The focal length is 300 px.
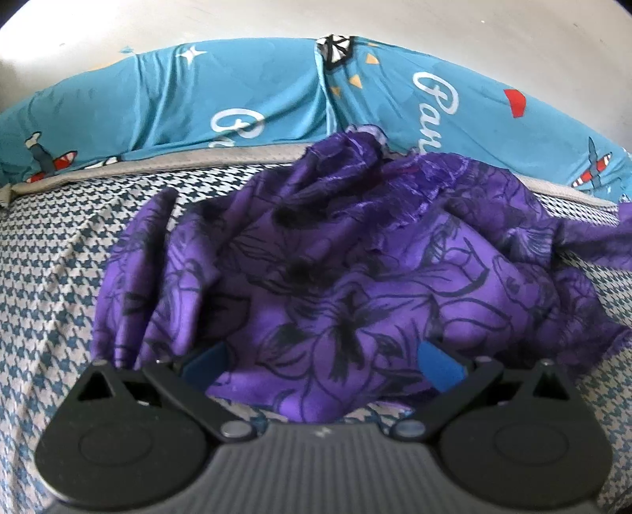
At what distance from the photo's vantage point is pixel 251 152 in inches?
14.27

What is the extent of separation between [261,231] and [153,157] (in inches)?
10.06

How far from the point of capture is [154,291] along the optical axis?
0.553 ft

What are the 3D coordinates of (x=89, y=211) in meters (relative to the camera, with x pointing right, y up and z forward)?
(-0.292, 0.075, 0.278)

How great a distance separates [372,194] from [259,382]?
229mm

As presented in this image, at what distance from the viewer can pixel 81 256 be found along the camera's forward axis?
0.769 ft

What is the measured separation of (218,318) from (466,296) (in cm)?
13.9

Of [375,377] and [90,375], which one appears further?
[375,377]

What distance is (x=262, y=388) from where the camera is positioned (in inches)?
5.42

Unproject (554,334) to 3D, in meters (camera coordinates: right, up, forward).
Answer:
(0.186, -0.050, 0.182)

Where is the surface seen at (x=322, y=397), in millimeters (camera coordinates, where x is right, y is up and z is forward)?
(-1, -61, 136)

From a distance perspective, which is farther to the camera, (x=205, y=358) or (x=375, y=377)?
(x=375, y=377)

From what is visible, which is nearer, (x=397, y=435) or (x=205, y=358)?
(x=397, y=435)

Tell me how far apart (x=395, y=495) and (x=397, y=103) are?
439 mm

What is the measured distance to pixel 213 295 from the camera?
0.15 m

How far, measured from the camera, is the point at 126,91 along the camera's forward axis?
0.988ft

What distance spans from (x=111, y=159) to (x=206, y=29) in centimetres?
25.8

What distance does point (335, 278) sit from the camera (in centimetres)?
20.4

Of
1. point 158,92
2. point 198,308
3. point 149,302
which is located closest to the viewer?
point 198,308

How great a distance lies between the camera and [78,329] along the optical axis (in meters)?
0.18

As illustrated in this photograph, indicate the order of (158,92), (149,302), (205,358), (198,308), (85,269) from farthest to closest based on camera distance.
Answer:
1. (158,92)
2. (85,269)
3. (149,302)
4. (198,308)
5. (205,358)

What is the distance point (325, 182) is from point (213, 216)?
0.11 m

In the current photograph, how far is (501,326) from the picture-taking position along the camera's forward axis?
14.9cm
